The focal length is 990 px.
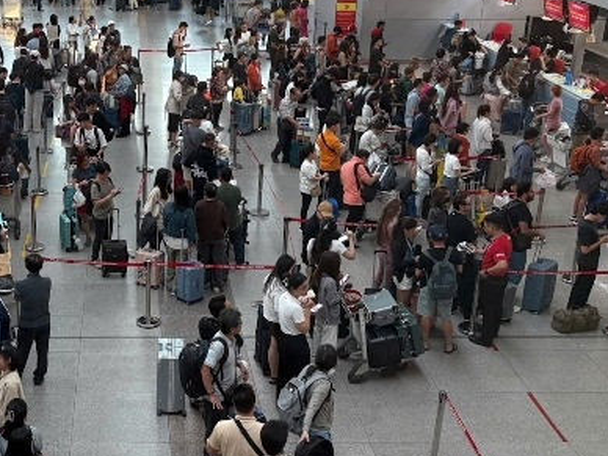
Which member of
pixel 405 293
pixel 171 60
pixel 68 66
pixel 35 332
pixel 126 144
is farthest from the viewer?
pixel 171 60

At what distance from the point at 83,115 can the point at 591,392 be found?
7.59 m

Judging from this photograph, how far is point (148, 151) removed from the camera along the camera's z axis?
16355 millimetres

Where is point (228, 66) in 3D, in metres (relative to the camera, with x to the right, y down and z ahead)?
(-1.47, -3.11, 19.08)

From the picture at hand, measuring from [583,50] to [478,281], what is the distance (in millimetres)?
13034

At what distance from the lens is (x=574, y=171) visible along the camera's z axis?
13.9 meters

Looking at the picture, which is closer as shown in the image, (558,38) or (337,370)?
(337,370)

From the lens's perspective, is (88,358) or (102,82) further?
(102,82)

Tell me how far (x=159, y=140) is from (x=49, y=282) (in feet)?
29.0

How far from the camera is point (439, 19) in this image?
79.5 feet

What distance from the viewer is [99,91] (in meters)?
17.2

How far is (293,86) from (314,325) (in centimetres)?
861

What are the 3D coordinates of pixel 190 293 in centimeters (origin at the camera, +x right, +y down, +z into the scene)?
(-126, 73, 1097)

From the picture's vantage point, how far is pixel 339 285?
9205mm

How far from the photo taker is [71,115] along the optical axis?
16370 mm

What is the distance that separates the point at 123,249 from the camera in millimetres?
11618

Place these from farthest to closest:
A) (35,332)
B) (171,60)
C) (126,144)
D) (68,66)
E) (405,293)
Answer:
(171,60) → (68,66) → (126,144) → (405,293) → (35,332)

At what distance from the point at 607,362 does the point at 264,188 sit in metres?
6.31

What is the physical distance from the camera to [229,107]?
19159 mm

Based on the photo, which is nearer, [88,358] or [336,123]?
[88,358]

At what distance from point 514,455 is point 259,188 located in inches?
243

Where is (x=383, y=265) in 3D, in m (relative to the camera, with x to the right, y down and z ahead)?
(0.85, 0.40, 10.67)

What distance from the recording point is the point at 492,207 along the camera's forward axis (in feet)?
42.1
